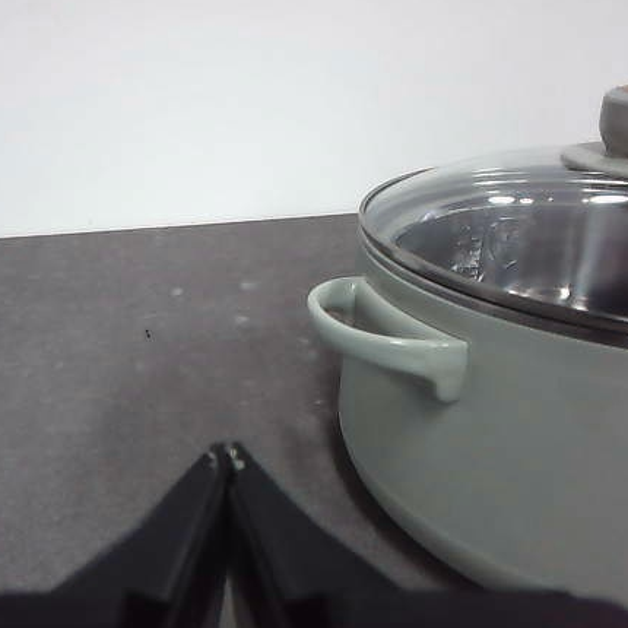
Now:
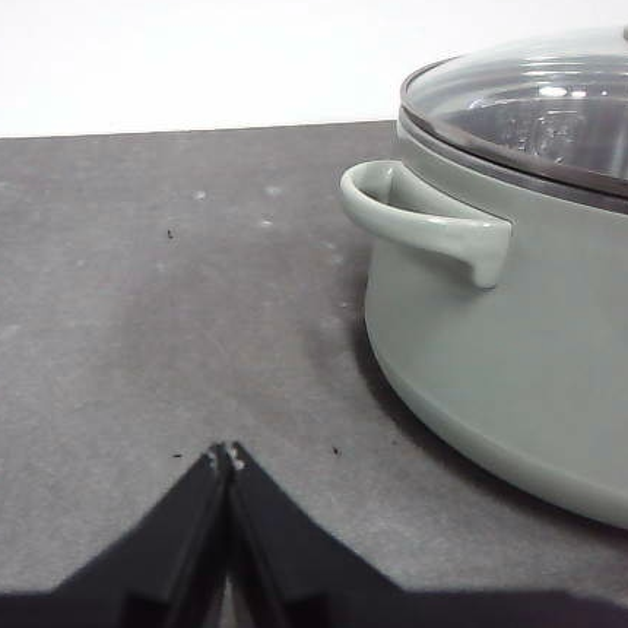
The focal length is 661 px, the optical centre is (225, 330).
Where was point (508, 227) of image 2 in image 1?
[465, 346]
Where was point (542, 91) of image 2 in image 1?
[493, 200]
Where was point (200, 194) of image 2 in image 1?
[177, 291]
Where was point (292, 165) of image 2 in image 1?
[266, 260]
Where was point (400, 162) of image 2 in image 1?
[363, 279]
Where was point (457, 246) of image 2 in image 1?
[418, 364]
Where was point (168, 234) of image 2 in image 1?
[146, 333]
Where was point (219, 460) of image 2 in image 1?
on the gripper
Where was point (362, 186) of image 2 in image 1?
[328, 303]
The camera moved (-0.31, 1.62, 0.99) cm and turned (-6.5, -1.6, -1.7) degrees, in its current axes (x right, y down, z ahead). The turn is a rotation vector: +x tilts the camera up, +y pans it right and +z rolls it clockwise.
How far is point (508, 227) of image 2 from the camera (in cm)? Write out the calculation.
Match in image 1: (465, 346)
Lens distortion: small
Corrected for the turn = (465, 346) rotated by (6.5, 1.6, 1.7) degrees = (487, 278)
Parallax in y = 278 − 227 = 51 px
Pixels from centre = 278 − 330 = -52 px
Depth = (focal length × move down − pixels from centre × move ahead) / parallax = (661 × 1.62 − (-52) × 0.99) / 51 = (1070.82 − (-51.48)) / 51 = 1122.3 / 51 = 22.0 cm
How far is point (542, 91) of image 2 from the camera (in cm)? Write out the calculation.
Match in image 1: (493, 200)
Lens distortion: small
Corrected for the turn = (493, 200) rotated by (6.5, 1.6, 1.7) degrees = (528, 127)
Parallax in y = 127 − 91 = 36 px
Pixels from centre = 127 − 330 = -203 px
Depth = (focal length × move down − pixels from centre × move ahead) / parallax = (661 × 1.62 − (-203) × 0.99) / 36 = (1070.82 − (-200.97)) / 36 = 1271.79 / 36 = 35.3 cm
